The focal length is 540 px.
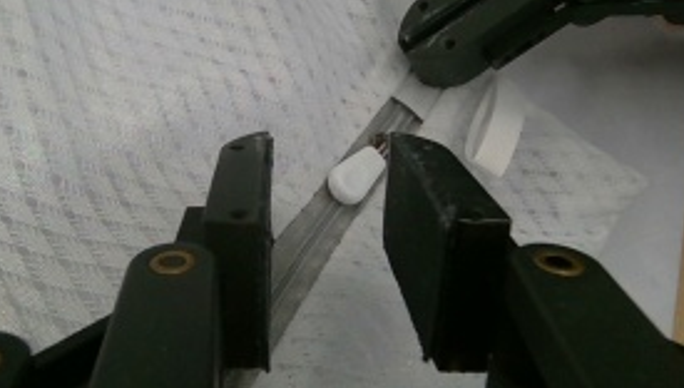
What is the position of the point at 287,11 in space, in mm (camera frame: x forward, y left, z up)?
(159, 17, 55)

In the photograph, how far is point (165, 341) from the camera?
57 millimetres

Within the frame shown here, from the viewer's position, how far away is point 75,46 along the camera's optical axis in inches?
5.01

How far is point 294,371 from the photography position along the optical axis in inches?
5.03

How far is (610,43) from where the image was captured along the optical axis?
0.740 ft

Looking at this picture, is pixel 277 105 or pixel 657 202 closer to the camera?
pixel 277 105

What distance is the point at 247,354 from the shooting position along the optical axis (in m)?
0.079

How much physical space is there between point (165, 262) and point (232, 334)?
0.050 ft

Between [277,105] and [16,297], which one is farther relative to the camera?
[277,105]

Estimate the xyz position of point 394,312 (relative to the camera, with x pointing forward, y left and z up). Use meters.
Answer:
(0.143, -0.013, -0.030)

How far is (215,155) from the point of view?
0.442ft

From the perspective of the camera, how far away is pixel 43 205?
0.373 feet

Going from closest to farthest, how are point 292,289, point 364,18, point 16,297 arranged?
point 16,297
point 292,289
point 364,18

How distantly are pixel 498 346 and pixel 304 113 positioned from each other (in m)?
0.087

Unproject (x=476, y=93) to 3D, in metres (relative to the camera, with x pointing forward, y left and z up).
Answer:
(0.180, -0.043, 0.033)

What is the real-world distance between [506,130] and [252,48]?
0.259 feet

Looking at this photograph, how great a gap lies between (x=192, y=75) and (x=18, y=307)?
0.230 feet

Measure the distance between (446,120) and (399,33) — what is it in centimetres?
3.0

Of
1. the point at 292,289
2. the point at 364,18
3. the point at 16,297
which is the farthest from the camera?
the point at 364,18

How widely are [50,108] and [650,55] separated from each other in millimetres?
229

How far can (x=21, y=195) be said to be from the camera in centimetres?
11.2

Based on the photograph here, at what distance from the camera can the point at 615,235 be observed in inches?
7.56

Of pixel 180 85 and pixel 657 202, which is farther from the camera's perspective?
pixel 657 202
